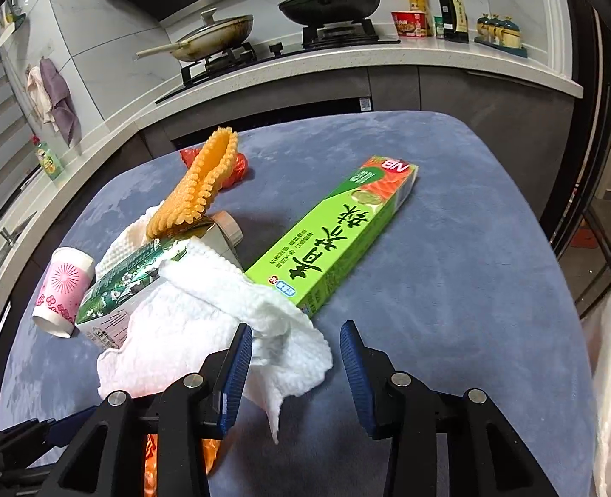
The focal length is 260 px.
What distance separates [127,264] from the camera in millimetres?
144

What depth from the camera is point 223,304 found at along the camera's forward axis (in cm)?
12.4

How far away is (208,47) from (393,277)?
0.880 m

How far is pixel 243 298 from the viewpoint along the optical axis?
0.401 feet

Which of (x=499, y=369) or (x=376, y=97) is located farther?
(x=376, y=97)

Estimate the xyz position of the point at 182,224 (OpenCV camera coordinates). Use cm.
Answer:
(-7.3, -1.5, 14.6)

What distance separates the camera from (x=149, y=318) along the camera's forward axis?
125 mm

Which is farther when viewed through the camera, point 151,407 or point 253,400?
point 253,400

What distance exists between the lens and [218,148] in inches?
5.36

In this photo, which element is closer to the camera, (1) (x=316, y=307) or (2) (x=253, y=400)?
(2) (x=253, y=400)

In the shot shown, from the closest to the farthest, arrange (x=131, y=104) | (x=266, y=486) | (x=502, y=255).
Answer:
(x=266, y=486)
(x=502, y=255)
(x=131, y=104)

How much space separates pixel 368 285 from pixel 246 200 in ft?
0.481

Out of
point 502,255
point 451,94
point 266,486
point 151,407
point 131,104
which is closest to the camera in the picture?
point 151,407

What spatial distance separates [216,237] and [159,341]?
2.67 inches

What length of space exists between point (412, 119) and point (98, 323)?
393 millimetres

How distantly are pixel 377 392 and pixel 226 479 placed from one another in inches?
4.03

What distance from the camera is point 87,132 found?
637 millimetres

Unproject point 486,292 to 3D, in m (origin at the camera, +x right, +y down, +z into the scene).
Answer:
(0.114, 0.026, 0.136)

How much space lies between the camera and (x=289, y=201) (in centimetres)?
23.0

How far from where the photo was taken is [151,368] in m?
0.107

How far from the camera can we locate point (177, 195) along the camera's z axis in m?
0.132

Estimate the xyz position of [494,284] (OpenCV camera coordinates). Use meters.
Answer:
(0.123, 0.021, 0.137)

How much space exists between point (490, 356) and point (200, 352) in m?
0.155
